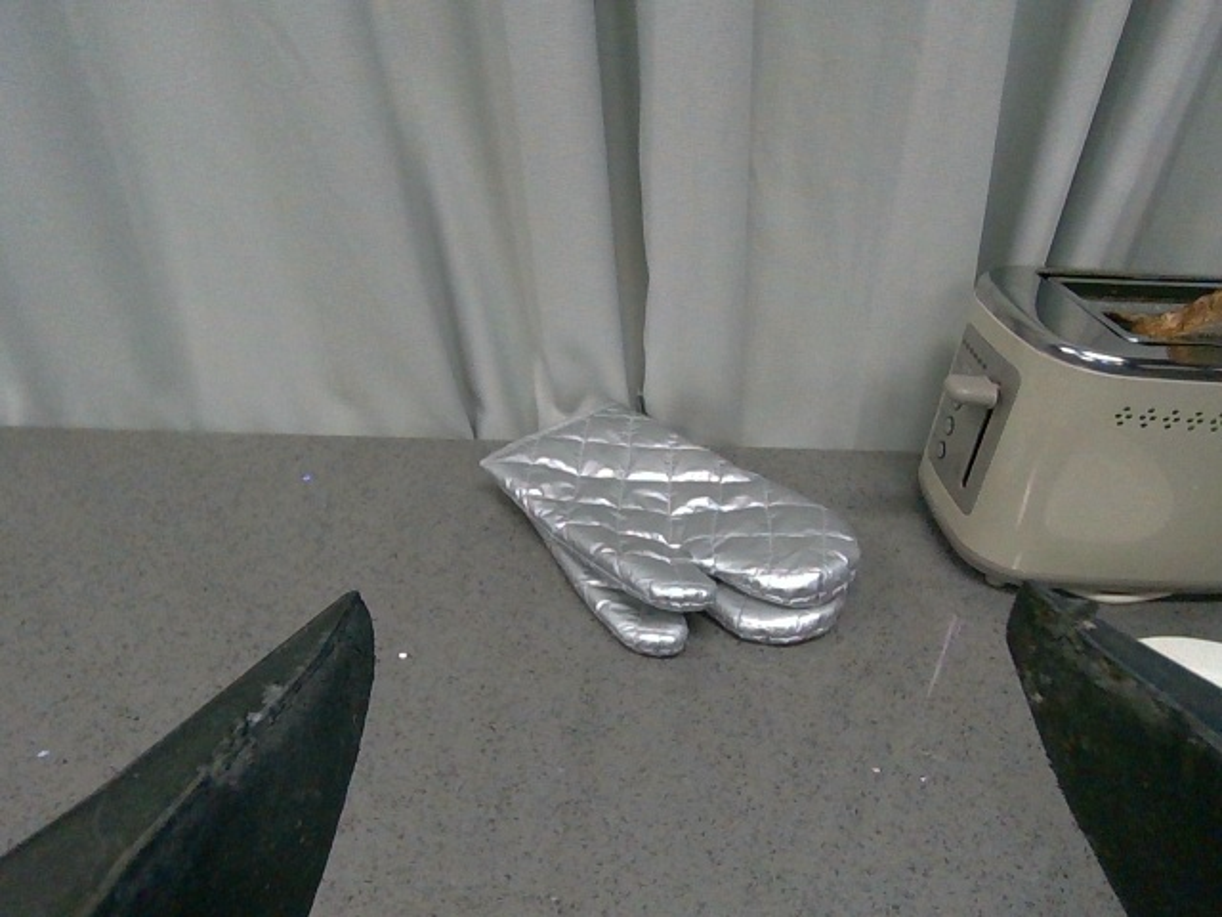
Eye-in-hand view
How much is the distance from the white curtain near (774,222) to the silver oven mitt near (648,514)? About 24.7 cm
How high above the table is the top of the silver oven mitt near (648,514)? About 5.0 cm
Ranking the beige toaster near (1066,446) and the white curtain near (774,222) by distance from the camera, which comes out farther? The white curtain
